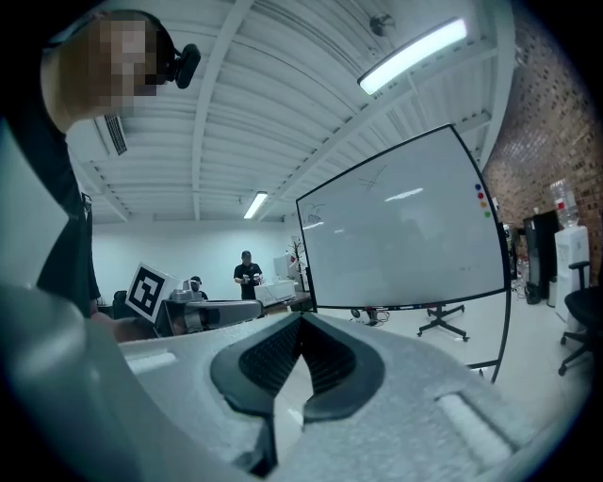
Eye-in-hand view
Prompt: I'm wondering how far the spot at (267, 216) is from the spot at (315, 302). I need it in meters. A rough figure will do.
Response: 3.9 m

Prompt: I'm wondering how far the spot at (276, 189) is from the spot at (198, 219). I need it in meters. A rough figure will do.
Response: 2.2 m

Prompt: I'm wondering how far the spot at (227, 148) is from the spot at (314, 273). I need it in meters. A rough figure will do.
Response: 2.1 m

